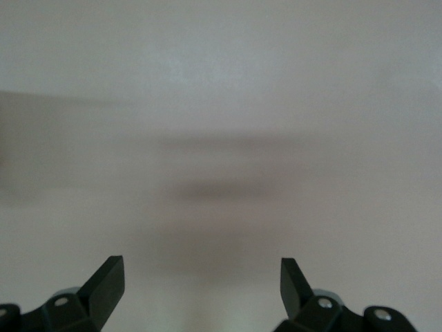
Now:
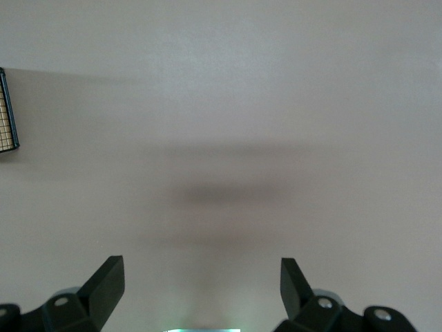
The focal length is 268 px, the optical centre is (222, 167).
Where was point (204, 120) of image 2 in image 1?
[195, 144]
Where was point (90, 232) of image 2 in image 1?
[74, 260]
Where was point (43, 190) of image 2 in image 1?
[23, 218]
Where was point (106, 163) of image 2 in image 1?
[91, 189]
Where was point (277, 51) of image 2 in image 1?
[273, 72]
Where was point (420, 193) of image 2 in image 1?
[420, 217]
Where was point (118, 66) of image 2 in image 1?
[103, 87]
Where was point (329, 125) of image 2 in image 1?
[327, 149]
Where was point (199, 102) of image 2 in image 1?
[189, 125]
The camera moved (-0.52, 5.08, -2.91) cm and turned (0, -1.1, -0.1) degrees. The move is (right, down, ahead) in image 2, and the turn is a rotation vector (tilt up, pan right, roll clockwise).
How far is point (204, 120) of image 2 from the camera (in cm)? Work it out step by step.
Same point in image 1: (195, 144)
Lens distortion: small
Without the rotation = (195, 144) rotated by (0, 1.1, 0.1) degrees = (200, 144)
Shift in y = 144 − 120 = 24 px
Pixels from centre = 144 − 167 = -23 px
Depth = (focal length × move down − pixels from centre × move ahead) / shift = (268 × 5.08 − (-23) × (-2.91)) / 24 = (1361.44 − 66.93) / 24 = 1294.51 / 24 = 53.9 cm
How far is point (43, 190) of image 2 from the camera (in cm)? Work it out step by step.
Same point in image 1: (23, 218)
Lens distortion: small
Without the rotation = (23, 218) rotated by (0, 1.1, 0.1) degrees = (31, 217)
Shift in y = 217 − 190 = 27 px
Pixels from centre = 217 − 167 = 50 px
Depth = (focal length × move down − pixels from centre × move ahead) / shift = (268 × 5.08 − 50 × (-2.91)) / 27 = (1361.44 − (-145.5)) / 27 = 1506.94 / 27 = 55.8 cm
